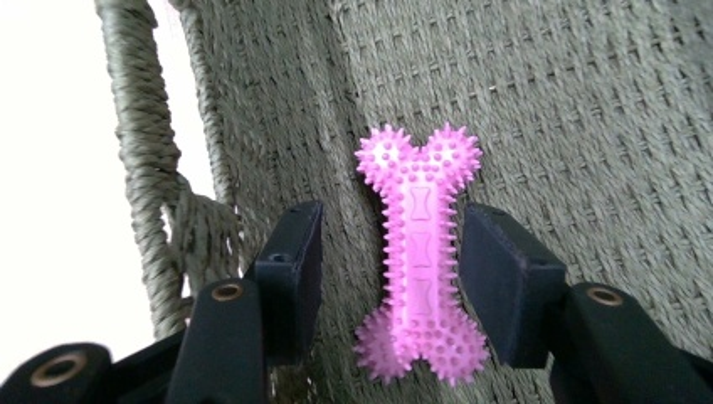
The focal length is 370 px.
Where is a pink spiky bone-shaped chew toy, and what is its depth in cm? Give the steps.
Position in the image: (419, 325)
Endpoints: (421, 148), (421, 357)
Span in pixels = 357 - 148 = 209 px
Real span ≈ 9.2 cm
Distance = focal length * real span / span in pixels = 370 * 9.2 / 209 = 16.3 cm
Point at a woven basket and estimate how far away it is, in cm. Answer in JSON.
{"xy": [572, 79], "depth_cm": 19.2}
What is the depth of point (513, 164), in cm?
19.0
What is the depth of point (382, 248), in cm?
19.3
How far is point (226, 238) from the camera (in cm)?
9.8
